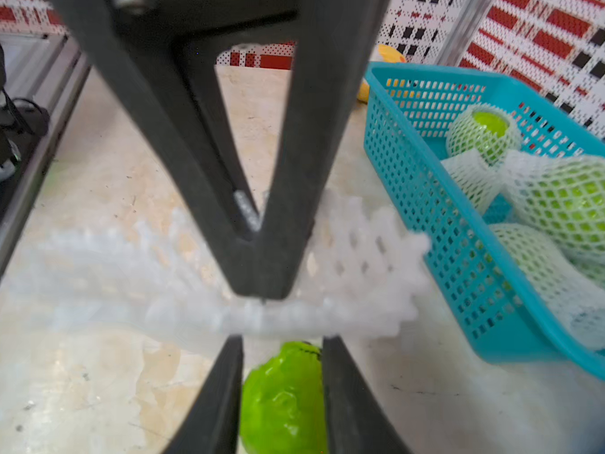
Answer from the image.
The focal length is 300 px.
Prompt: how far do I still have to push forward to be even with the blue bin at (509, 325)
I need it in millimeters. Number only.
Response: 93

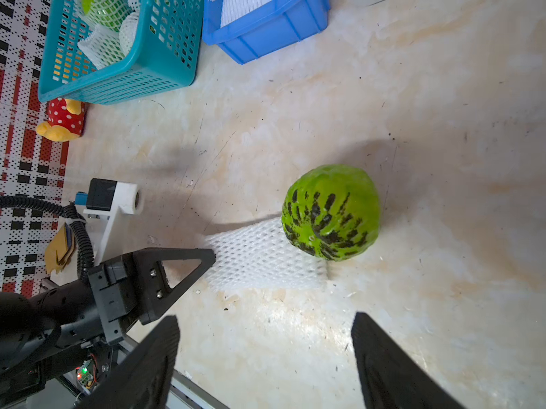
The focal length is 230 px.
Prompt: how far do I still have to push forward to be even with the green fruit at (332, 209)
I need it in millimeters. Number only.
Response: 76

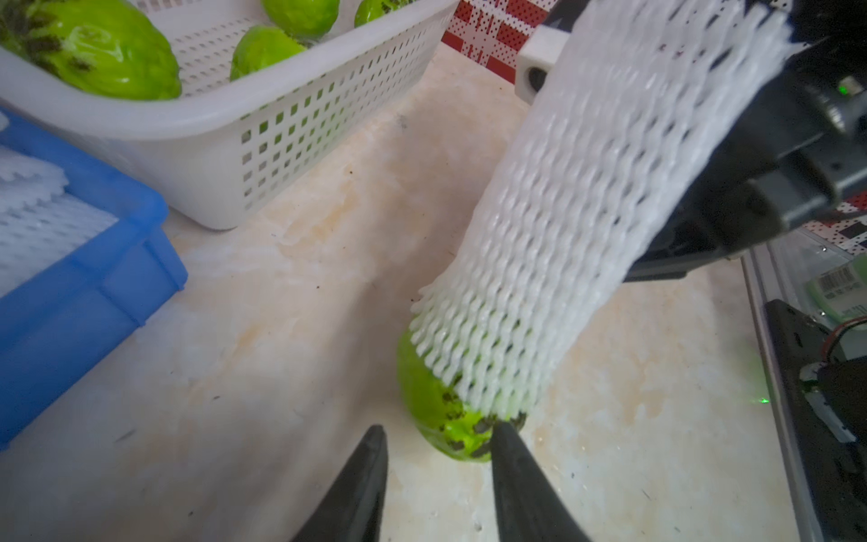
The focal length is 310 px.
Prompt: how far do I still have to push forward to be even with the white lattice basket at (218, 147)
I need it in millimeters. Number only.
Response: 75

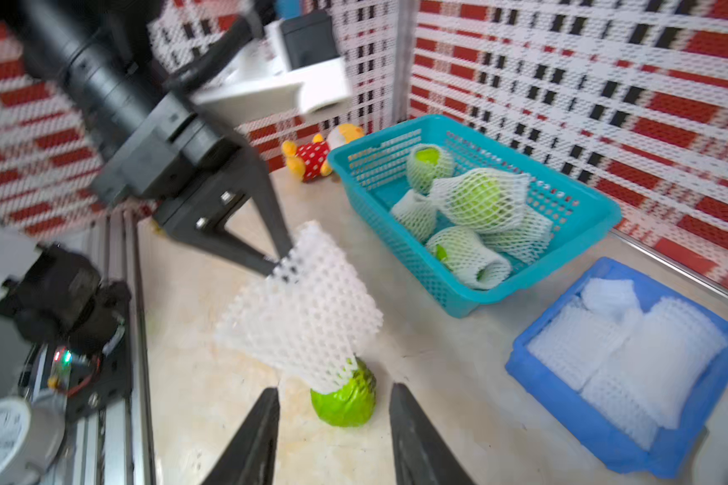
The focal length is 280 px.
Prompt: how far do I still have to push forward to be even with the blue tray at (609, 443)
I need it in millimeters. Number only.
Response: 92

